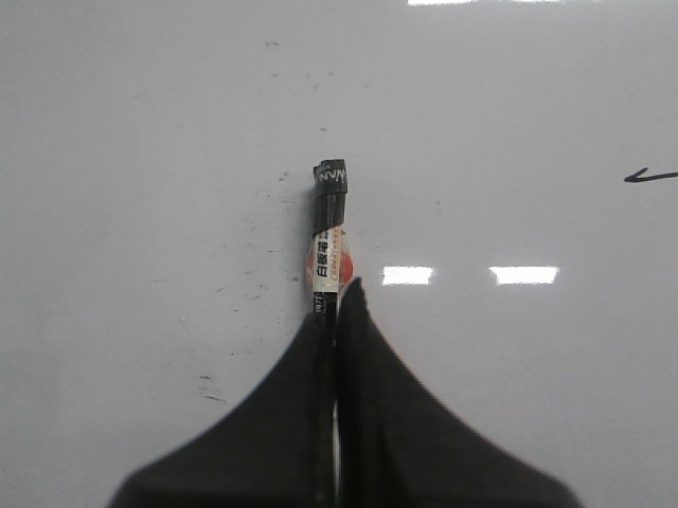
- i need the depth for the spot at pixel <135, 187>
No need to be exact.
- Estimated at 34 centimeters.
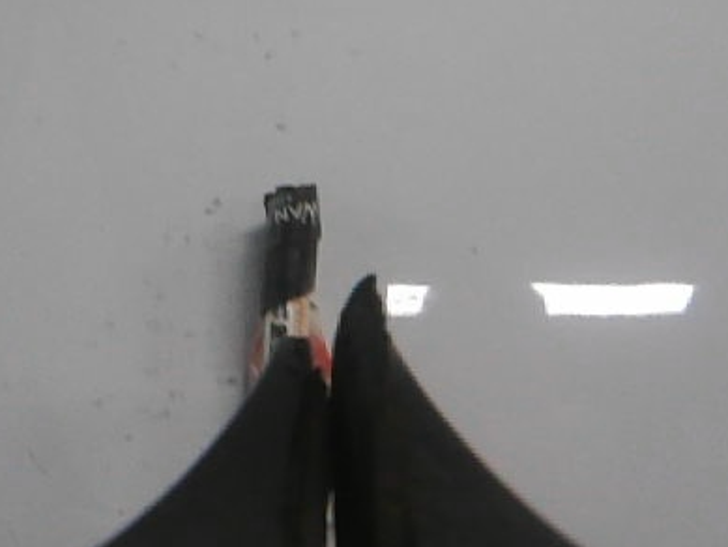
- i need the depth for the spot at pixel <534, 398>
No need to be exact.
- Estimated at 35 centimeters.
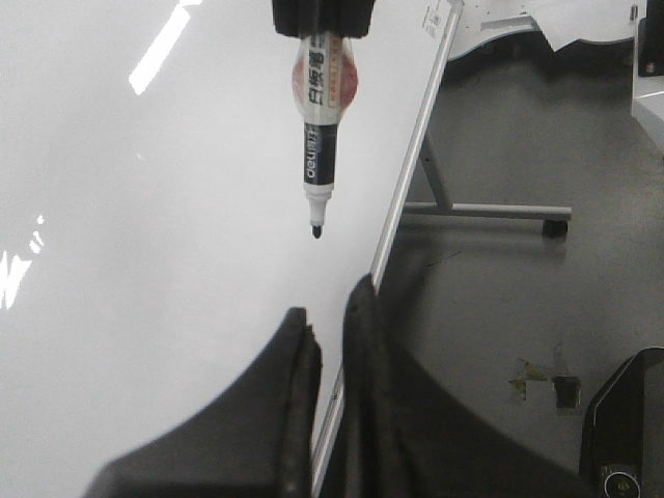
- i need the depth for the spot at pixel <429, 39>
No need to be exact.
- Estimated at 76 centimeters.
